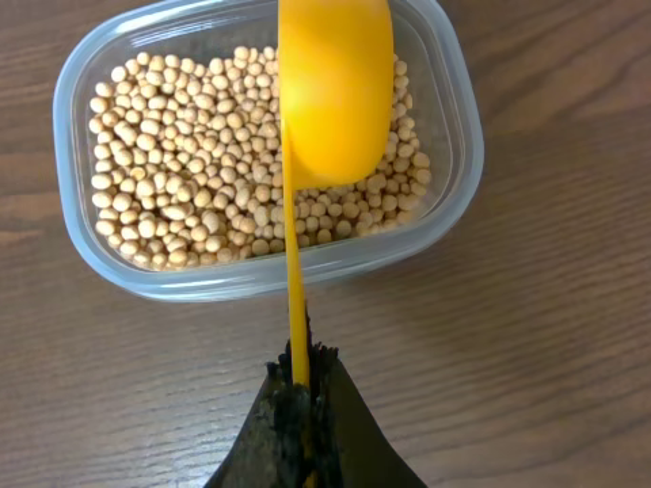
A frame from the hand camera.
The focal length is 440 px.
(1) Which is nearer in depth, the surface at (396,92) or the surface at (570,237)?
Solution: surface at (396,92)
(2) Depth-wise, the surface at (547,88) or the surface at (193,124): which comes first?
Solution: surface at (193,124)
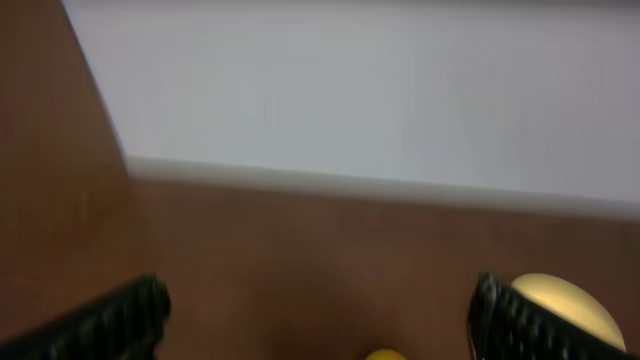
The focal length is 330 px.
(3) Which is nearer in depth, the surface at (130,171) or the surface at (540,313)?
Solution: surface at (540,313)
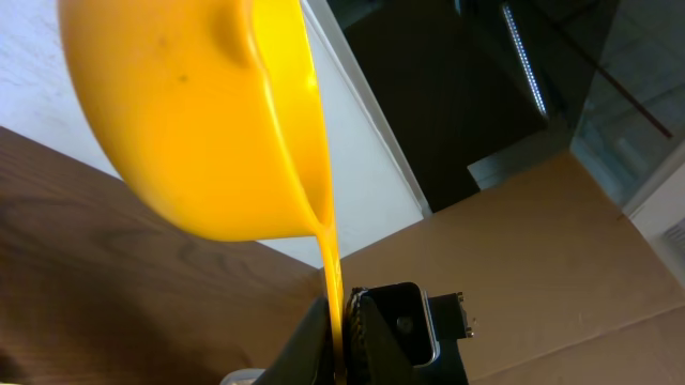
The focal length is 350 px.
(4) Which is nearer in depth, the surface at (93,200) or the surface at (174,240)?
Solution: surface at (93,200)
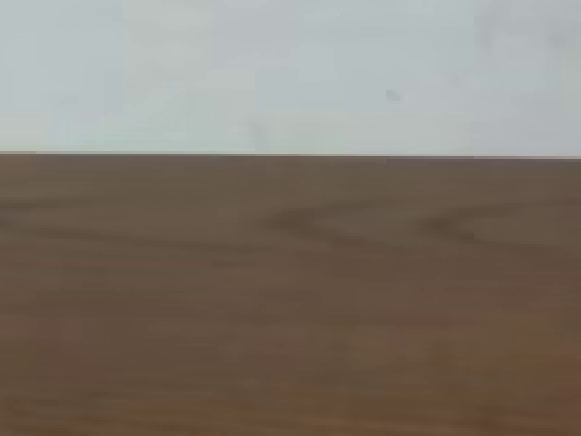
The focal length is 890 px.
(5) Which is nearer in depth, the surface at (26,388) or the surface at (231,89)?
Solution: surface at (26,388)
